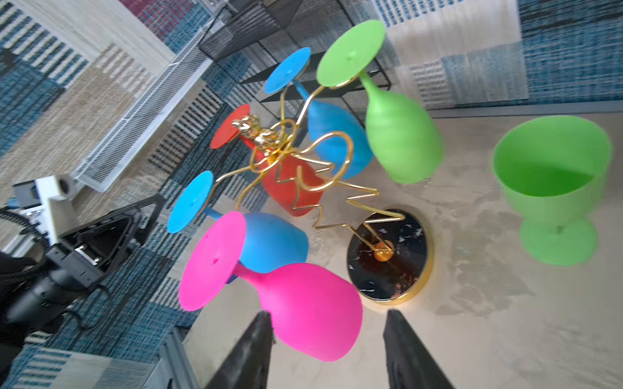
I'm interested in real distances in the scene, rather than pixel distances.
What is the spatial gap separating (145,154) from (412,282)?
26.41 inches

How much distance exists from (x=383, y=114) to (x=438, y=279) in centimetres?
25.7

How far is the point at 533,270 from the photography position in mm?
317

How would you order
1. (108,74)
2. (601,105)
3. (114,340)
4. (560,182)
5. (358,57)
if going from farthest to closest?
(114,340)
(108,74)
(601,105)
(560,182)
(358,57)

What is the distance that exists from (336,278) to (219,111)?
63.8cm

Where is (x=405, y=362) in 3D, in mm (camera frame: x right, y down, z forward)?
(26, 43, 72)

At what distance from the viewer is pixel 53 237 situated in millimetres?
349

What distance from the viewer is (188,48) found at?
2.166ft

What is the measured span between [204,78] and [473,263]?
0.746 meters

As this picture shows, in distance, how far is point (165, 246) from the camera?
2.452 feet

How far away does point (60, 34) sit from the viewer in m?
0.552

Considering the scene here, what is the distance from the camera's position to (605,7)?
0.285 metres

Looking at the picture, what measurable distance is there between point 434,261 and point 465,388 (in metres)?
0.149

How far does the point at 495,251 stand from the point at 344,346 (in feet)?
0.817

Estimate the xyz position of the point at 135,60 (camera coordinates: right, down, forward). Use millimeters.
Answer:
(-412, -300, 631)

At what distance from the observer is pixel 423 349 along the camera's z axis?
7.4 centimetres

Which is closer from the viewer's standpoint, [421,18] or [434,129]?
[434,129]

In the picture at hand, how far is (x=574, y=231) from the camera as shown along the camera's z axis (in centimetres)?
30.4

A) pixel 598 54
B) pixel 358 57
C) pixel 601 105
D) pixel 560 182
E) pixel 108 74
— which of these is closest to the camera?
pixel 358 57

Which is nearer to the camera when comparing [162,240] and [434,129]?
[434,129]

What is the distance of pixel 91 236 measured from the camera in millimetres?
343

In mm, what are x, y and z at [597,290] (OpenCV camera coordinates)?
(317, 99, 273)

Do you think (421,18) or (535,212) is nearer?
(535,212)
